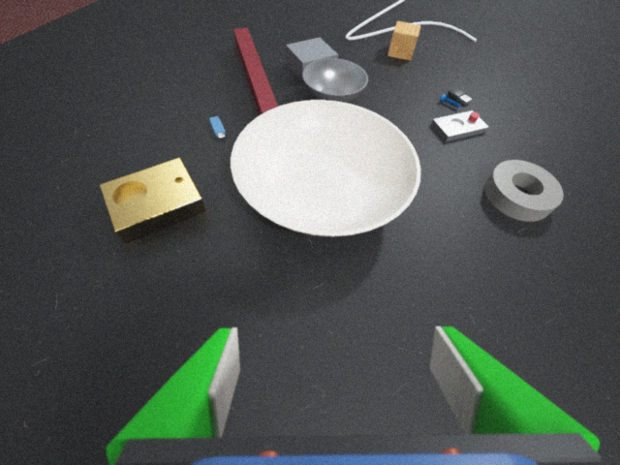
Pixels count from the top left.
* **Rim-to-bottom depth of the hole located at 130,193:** 9 mm
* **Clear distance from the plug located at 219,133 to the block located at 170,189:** 60 mm
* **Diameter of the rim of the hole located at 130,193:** 30 mm
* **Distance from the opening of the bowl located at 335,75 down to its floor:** 29 mm
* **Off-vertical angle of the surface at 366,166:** 61°
